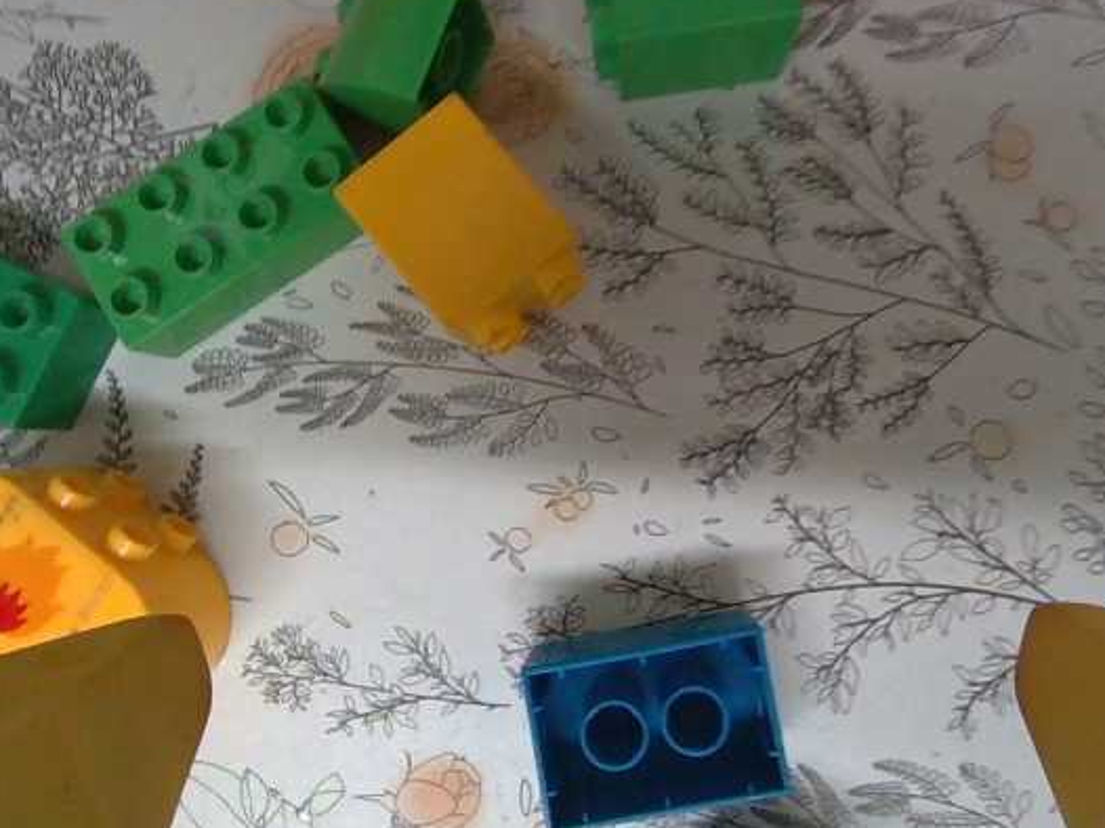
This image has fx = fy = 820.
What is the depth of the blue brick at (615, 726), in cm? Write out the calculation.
Physical size: about 4.8 cm
Edges: (531, 741), (773, 700)
Size in the image = sqrt((773 - 531)^2 + (741 - 700)^2) = 245 px
Depth = focal length * physical size / size in the image = 820 * 4.8 / 245 = 16.1 cm
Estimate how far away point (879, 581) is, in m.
0.18
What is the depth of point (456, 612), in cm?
18.3
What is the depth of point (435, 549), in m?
0.18
